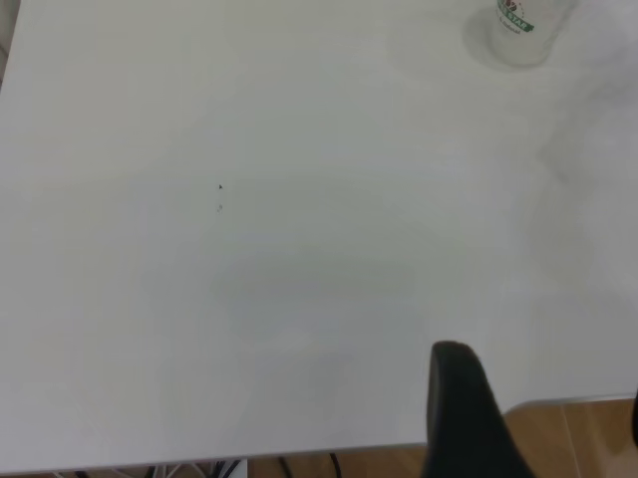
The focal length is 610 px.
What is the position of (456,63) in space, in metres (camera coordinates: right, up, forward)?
(0.128, 0.181, 0.606)

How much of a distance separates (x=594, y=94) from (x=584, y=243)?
0.16m

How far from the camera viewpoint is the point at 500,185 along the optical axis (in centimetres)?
54.4

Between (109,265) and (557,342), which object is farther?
(109,265)

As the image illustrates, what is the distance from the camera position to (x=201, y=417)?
466mm

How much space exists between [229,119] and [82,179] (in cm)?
14.6

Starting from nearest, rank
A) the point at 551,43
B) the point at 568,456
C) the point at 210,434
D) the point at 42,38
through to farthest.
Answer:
the point at 210,434
the point at 551,43
the point at 42,38
the point at 568,456

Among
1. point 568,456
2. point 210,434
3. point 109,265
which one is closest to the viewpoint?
point 210,434

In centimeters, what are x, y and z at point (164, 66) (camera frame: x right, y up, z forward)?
(-16.1, 18.1, 61.6)

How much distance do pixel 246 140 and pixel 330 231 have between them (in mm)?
125

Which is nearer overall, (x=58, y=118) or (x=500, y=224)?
(x=500, y=224)

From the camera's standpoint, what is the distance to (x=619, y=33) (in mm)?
615

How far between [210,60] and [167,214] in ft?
0.58

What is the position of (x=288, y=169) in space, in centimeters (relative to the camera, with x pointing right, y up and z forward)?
(-3.4, 7.0, 55.9)

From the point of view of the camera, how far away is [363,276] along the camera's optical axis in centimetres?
51.1

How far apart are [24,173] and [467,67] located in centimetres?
43.1

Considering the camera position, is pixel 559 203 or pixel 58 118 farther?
pixel 58 118

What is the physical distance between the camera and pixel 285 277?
51.3cm

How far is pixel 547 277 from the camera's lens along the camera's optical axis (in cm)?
50.5

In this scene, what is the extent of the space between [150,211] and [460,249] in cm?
27.4

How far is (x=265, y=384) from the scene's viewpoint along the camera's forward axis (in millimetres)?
475

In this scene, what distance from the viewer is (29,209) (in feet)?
1.80

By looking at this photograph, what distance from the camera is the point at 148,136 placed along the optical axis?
22.81 inches
